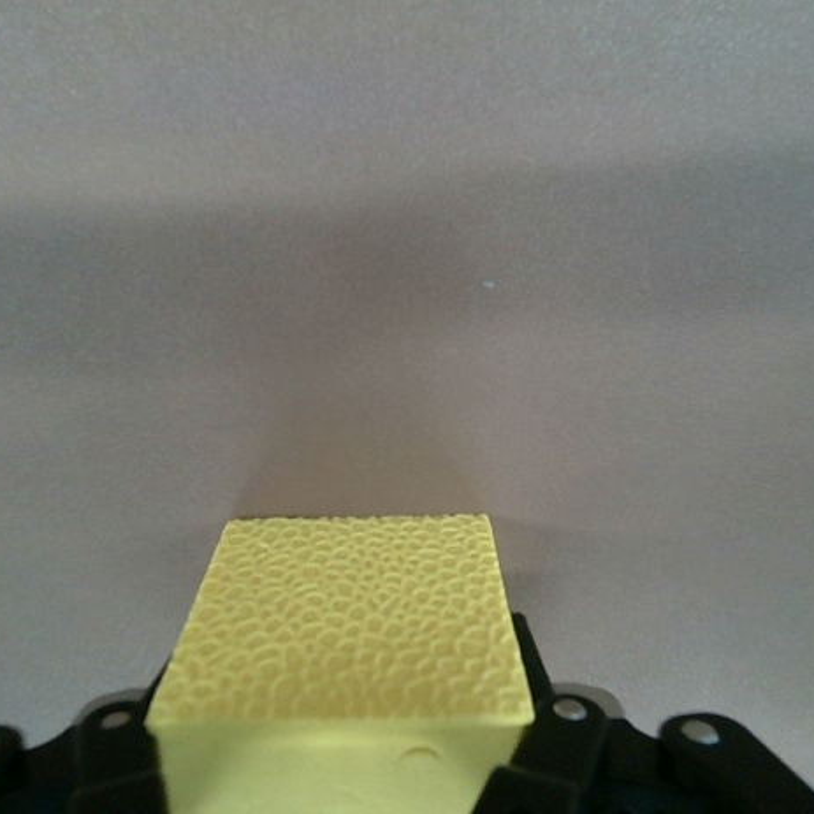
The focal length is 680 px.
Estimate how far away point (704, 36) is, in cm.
12.4
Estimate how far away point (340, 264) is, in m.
0.138
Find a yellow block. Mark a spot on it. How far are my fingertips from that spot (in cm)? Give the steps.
Where the fingertips would meet: at (360, 642), depth ≈ 16.4 cm
Yellow block: at (343, 677), depth ≈ 10.7 cm
Ahead = object depth − fingertip depth = 10.7 − 16.4 = -5.7 cm
Right of the fingertips ≈ 0.1 cm
Down from the fingertips ≈ -1.5 cm
Distance = √(ahead² + right² + down²) = √((-5.7)² + 0.1² + (-1.5)²) = 5.9 cm
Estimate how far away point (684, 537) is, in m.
0.162
